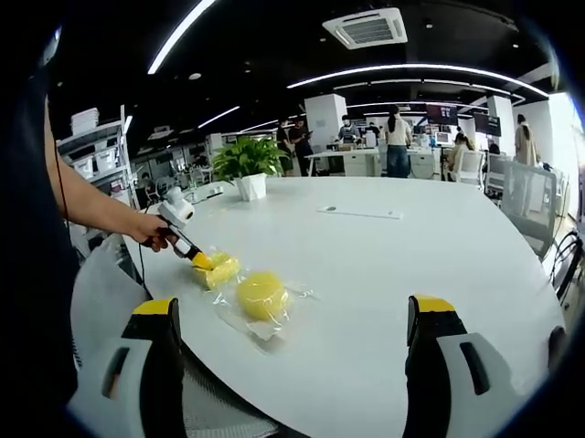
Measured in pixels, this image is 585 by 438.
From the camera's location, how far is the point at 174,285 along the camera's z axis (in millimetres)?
354

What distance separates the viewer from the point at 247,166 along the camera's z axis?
87.4 centimetres

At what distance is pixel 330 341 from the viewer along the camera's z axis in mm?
210

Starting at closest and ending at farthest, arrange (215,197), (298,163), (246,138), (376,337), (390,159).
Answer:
(376,337) < (246,138) < (215,197) < (390,159) < (298,163)

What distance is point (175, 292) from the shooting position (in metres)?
0.329

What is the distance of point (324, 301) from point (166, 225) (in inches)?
14.04

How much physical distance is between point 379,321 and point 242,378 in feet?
0.646

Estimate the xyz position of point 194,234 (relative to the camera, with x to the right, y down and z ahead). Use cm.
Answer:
(-36.6, 7.0, 64.1)

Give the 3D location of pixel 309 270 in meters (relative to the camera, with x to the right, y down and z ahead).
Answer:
(0.031, 0.110, 0.377)

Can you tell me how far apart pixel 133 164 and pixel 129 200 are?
4.606 meters

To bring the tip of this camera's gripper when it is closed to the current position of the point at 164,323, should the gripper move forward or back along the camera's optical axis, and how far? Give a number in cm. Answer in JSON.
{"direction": "back", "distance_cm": 5.7}

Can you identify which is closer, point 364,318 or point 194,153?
point 364,318

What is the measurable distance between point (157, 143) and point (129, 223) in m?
6.505

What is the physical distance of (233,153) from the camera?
0.846 meters

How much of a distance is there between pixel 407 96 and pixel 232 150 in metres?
6.164

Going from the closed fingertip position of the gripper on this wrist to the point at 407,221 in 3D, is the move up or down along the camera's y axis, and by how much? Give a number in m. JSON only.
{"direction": "up", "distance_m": 0.039}

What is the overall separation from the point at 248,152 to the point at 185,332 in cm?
80.4

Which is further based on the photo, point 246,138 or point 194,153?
point 194,153

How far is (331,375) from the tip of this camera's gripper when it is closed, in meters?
0.133

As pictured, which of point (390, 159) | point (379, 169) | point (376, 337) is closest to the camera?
point (376, 337)

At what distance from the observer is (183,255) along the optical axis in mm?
363

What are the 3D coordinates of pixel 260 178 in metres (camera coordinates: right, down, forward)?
(-0.166, -0.185, 0.923)

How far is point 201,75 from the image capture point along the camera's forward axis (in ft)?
8.132

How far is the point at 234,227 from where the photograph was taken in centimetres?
66.3

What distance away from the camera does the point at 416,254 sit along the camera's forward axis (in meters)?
0.360

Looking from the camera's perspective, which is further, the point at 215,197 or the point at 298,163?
the point at 298,163

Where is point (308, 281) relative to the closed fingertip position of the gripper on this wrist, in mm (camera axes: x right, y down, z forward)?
(16, 66, 215)
